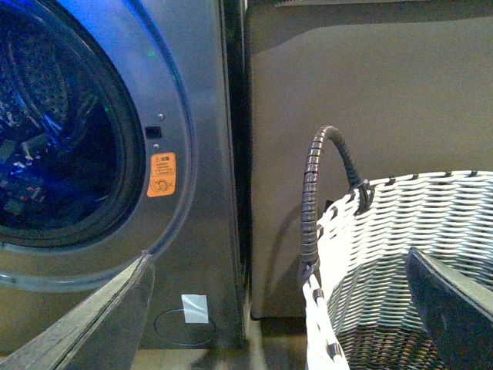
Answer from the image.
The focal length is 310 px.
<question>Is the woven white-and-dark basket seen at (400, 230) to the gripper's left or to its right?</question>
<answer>Going by the photo, right.</answer>
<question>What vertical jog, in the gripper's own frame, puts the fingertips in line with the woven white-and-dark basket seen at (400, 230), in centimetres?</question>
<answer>Go 16.5 centimetres down.</answer>
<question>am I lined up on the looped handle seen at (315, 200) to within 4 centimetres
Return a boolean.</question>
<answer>False</answer>
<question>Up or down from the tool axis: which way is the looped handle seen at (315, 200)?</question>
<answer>Shift down.</answer>
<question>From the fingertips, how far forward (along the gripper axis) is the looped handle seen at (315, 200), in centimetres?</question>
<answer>About 10.7 centimetres along the axis.</answer>
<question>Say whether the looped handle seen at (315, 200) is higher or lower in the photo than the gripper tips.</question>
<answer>The looped handle seen at (315, 200) is higher in the photo.</answer>
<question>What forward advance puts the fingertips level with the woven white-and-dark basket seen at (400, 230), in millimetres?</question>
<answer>Approximately 226 millimetres.</answer>
